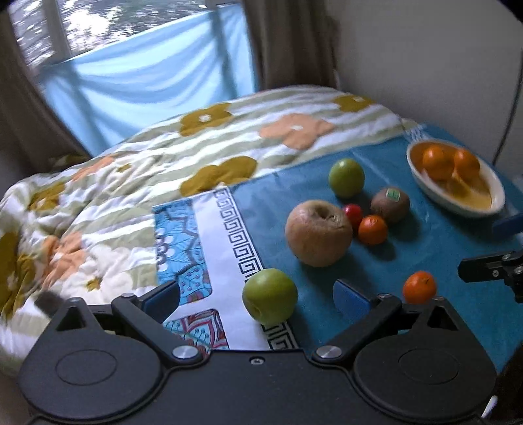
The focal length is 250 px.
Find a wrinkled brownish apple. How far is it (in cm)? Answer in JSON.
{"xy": [318, 230], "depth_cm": 23.1}
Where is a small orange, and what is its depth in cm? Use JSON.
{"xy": [420, 286], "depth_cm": 20.2}
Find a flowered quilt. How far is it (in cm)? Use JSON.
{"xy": [77, 230], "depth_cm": 71.3}
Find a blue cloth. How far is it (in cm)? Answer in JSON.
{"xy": [193, 62], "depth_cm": 123.3}
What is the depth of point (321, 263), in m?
0.245
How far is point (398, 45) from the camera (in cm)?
78.7
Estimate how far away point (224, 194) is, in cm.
38.9
